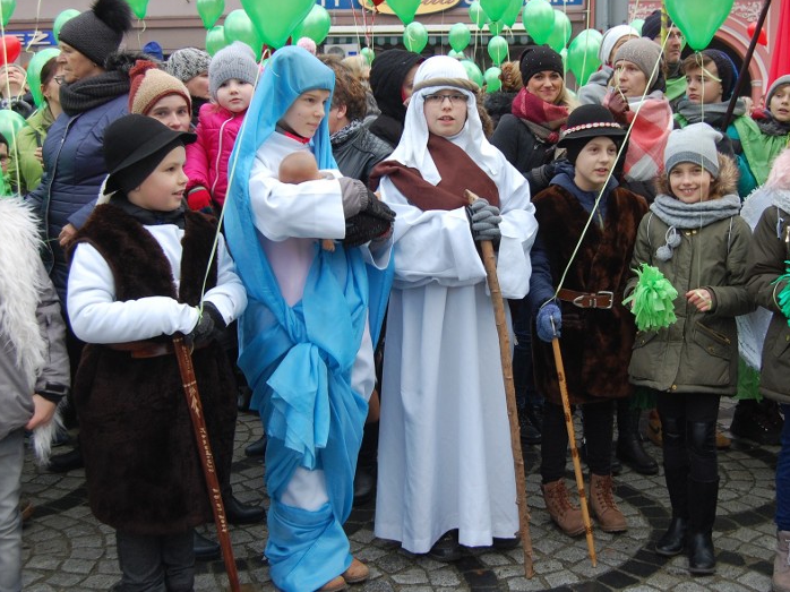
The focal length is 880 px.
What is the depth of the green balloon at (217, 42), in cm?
832.0
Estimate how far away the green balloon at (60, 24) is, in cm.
710.2
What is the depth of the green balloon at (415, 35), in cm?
960.9
